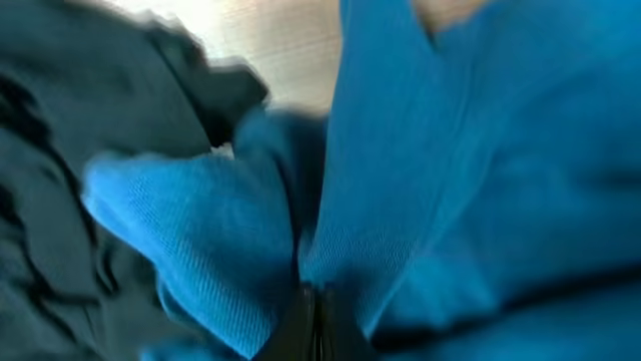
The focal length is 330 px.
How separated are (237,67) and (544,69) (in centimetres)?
19.5

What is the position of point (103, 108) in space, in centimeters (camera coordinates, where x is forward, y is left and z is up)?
(19.6, 13.3, 4.4)

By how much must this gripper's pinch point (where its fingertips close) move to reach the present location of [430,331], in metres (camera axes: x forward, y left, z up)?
(0.130, -0.077, -0.071)

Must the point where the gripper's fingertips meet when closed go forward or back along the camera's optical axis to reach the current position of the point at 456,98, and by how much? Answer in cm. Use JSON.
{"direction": "forward", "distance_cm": 10.2}

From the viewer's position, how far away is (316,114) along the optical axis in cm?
22.2

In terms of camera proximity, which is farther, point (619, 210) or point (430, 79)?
point (619, 210)

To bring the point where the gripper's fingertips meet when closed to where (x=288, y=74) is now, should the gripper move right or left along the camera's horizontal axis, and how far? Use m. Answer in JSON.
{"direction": "left", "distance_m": 0.021}

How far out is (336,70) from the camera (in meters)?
0.22

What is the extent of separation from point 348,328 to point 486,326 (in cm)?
20.0

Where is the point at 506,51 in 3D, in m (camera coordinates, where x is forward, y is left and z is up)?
(0.198, -0.114, 0.079)

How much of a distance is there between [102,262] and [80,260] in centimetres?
1.7

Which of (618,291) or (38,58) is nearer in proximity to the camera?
(38,58)

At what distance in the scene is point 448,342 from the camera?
0.724 ft

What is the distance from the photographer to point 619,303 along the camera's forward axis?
210 mm

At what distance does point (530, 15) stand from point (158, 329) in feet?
1.03

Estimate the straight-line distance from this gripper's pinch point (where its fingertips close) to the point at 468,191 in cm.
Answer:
15.3

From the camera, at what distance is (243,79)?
0.21 meters

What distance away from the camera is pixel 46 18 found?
185 mm

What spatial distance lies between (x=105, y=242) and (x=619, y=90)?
0.35 metres

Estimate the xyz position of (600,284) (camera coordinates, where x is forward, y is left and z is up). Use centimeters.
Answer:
(21.9, -19.0, -7.0)

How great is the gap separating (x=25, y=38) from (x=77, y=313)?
182 mm

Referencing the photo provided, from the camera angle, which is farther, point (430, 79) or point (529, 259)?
point (529, 259)

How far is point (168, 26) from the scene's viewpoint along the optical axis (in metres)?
0.21

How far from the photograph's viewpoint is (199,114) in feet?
0.69

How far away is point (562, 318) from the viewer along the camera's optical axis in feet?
0.70
